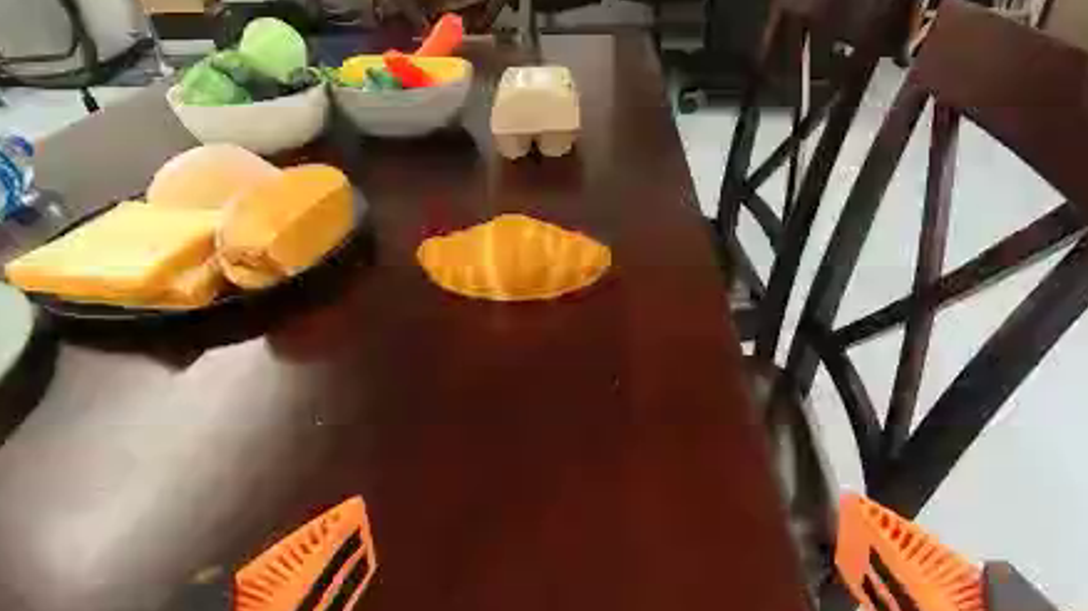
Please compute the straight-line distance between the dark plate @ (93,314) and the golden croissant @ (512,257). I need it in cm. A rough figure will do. Around 29 cm.
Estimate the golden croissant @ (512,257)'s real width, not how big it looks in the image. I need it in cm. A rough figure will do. Around 6 cm.
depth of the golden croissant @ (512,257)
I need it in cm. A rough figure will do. Around 43 cm.
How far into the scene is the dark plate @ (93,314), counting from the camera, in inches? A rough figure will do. Around 16 in.
